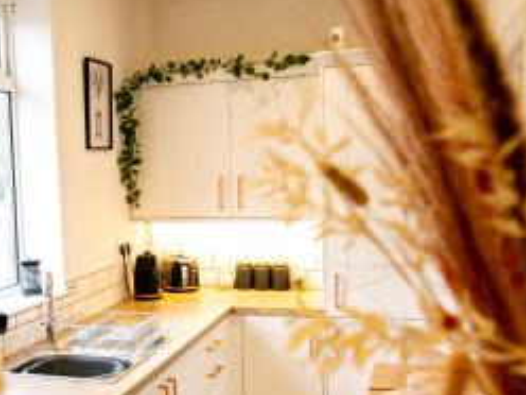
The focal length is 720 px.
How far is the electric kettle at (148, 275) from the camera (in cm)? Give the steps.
Endpoints: (145, 250), (148, 299)
Physical size ≈ 26.9 cm
Size in the image = √((148 - 145)² + (299 - 250)²) = 49 px
Depth = focal length · physical size / size in the image = 720 · 26.9 / 49 = 395.3 cm
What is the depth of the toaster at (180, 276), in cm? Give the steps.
Endpoints: (161, 274), (199, 274)
Physical size ≈ 22.1 cm
Size in the image = 199 - 161 = 38 px
Depth = focal length · physical size / size in the image = 720 · 22.1 / 38 = 418.7 cm
